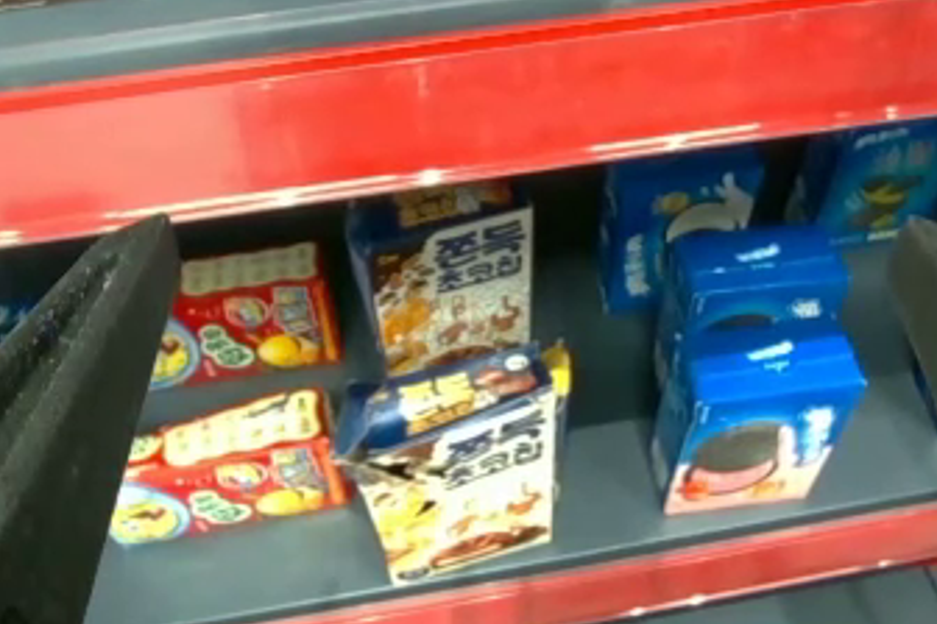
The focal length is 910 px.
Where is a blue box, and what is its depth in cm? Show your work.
Pixel: (676, 193)
Endpoints: (601, 240), (747, 220)
Apparent span = sqrt((747 - 601)^2 + (240 - 220)^2) = 147 px
True span: about 9.6 cm
Distance = focal length * true span / apparent span = 910 * 9.6 / 147 = 59.4 cm
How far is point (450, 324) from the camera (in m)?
0.57
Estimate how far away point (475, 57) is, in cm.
23.0
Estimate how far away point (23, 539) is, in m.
0.08
